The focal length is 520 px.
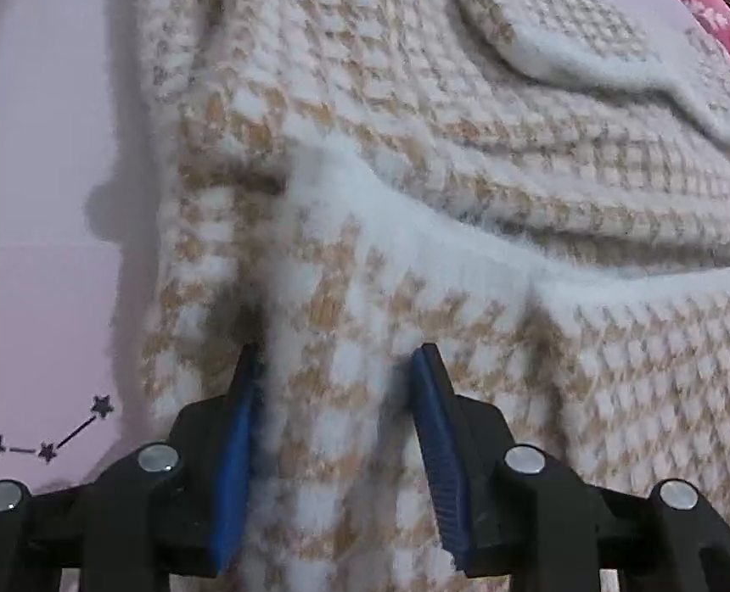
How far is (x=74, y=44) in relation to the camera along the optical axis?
152mm

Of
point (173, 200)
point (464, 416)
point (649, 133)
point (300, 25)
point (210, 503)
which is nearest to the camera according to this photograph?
point (210, 503)

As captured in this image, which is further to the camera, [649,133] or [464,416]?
[649,133]

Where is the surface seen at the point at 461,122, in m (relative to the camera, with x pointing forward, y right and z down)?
(0.157, 0.031, -0.054)

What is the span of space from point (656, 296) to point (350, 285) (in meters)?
0.113

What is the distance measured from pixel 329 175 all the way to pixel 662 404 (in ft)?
0.411

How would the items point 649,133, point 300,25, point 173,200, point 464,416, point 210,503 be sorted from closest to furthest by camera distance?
1. point 210,503
2. point 464,416
3. point 173,200
4. point 300,25
5. point 649,133

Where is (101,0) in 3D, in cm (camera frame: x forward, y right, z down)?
(16.5, -10.6, -11.7)

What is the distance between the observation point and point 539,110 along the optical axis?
17.9 cm

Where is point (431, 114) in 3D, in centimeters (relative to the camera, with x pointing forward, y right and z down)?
(15.7, 2.2, -5.7)

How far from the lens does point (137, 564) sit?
0.055 metres

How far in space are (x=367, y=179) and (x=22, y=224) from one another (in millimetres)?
95

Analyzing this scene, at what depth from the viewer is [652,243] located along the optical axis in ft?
0.536

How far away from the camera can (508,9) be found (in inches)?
7.37

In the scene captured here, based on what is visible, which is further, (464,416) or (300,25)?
(300,25)

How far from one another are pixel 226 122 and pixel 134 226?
45 mm

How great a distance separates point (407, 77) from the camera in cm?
16.4

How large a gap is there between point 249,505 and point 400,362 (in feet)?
0.149

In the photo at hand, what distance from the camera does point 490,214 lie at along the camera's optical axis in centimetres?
14.3

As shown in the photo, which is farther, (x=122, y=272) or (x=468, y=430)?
(x=122, y=272)

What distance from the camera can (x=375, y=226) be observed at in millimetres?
115

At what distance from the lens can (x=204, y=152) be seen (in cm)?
11.2

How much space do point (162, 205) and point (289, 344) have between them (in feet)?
0.171
